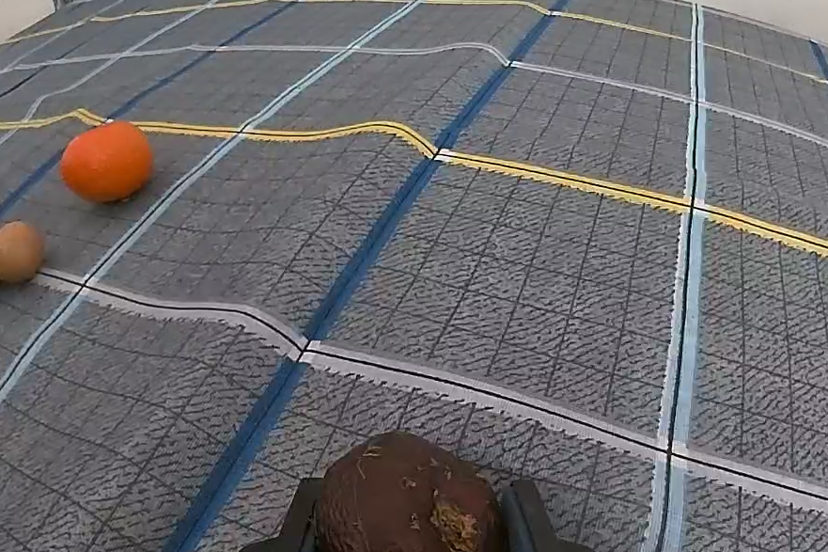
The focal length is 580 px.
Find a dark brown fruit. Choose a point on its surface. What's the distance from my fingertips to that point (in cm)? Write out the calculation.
Where the fingertips would meet: pixel (416, 503), depth ≈ 12.9 cm
Dark brown fruit: pixel (410, 528), depth ≈ 9.7 cm
Forward = object depth - fingertip depth = 9.7 - 12.9 = -3.2 cm
Right of the fingertips ≈ -0.1 cm
Down from the fingertips ≈ -0.5 cm
Straight-line distance = sqrt(forward^2 + right^2 + down^2) = sqrt((-3.2)^2 + (-0.1)^2 + (-0.5)^2) = 3.2 cm
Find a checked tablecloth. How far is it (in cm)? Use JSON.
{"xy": [601, 274], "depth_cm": 17.7}
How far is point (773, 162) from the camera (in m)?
0.220
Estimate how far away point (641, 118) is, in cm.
24.5
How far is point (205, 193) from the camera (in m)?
0.223
